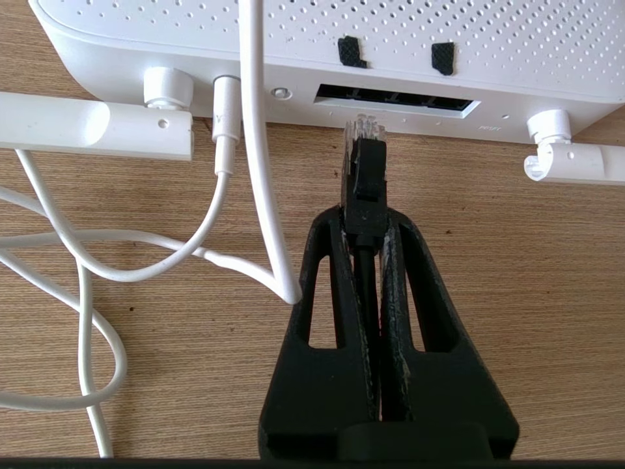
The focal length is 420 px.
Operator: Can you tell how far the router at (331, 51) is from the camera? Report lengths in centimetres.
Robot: 13.1 cm
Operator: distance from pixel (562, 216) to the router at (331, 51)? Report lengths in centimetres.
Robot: 12.5 cm
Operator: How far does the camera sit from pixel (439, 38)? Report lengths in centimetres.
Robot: 14.0 cm
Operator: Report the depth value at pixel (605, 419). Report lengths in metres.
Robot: 0.155 m
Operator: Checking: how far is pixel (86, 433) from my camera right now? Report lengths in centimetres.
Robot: 12.4 cm
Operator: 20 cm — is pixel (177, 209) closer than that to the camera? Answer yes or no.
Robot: Yes
